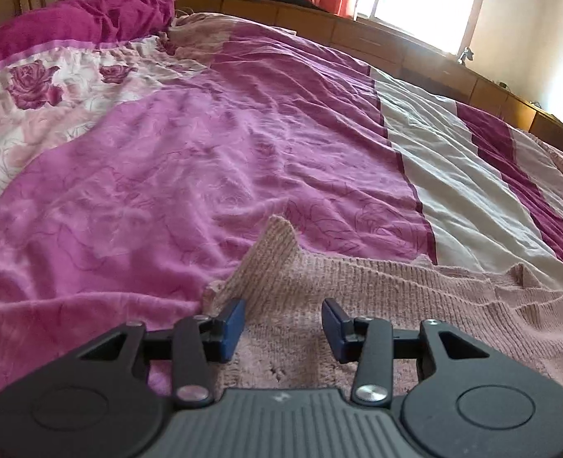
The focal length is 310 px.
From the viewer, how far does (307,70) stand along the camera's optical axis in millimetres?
604

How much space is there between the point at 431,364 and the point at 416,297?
0.157 m

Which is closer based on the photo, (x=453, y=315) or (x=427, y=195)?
(x=453, y=315)

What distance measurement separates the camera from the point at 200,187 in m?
0.257

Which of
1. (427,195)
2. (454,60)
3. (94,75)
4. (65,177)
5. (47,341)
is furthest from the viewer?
(454,60)

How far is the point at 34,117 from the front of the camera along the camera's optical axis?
0.971ft

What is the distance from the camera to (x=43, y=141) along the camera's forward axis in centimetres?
26.2

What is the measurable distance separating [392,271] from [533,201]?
0.516 metres

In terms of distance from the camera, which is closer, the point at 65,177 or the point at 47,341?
the point at 47,341

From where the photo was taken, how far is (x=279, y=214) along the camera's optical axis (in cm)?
26.3

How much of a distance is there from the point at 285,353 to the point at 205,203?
0.470ft

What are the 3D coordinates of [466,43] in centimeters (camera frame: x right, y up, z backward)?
(158.9, 159.4, -191.1)

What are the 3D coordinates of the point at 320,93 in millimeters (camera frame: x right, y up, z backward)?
(77, 268, -563)

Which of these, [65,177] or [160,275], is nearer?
[160,275]

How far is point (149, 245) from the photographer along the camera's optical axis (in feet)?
0.648

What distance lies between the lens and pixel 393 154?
1.388 feet

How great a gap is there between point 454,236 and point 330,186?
0.510 feet

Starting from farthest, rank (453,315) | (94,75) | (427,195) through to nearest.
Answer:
1. (94,75)
2. (427,195)
3. (453,315)

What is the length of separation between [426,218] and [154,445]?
332 mm

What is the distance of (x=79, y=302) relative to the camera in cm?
13.8

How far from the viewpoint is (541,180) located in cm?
62.4

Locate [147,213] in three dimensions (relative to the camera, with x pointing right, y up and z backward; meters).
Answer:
(-0.104, 0.012, -0.221)

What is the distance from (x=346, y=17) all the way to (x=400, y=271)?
89.76 inches
